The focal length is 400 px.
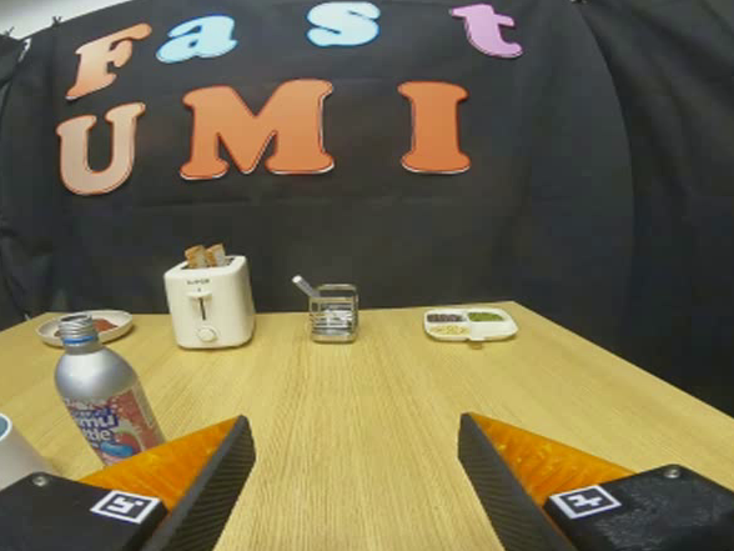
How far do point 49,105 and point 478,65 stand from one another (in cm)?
127.4

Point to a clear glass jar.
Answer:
(333,311)

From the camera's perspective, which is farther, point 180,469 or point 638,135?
point 638,135

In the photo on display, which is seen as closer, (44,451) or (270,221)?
(44,451)

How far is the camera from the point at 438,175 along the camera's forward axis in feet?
2.834

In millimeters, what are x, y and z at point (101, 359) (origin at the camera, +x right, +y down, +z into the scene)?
(-187, 69, 234)

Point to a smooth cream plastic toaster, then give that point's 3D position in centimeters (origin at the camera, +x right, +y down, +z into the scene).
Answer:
(210, 304), at (-26.4, 5.6, 64.4)

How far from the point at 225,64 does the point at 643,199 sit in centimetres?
110.1

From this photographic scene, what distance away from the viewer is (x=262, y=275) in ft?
3.007

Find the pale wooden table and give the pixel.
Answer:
[357,515]

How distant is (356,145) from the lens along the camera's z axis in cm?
86.1

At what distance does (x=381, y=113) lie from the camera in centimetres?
84.6

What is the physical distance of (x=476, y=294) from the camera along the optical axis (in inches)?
35.70

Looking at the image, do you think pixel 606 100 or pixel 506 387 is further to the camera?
pixel 606 100

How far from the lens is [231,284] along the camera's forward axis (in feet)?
2.160

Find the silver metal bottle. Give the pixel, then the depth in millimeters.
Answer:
[100,392], 221 millimeters

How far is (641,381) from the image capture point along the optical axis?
0.439 m

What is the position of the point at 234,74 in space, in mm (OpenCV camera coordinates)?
(-320, -571, 834)

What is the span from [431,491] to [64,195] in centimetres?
120.3

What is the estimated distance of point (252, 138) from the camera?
86.4cm

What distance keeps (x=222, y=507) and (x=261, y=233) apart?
85.0 centimetres
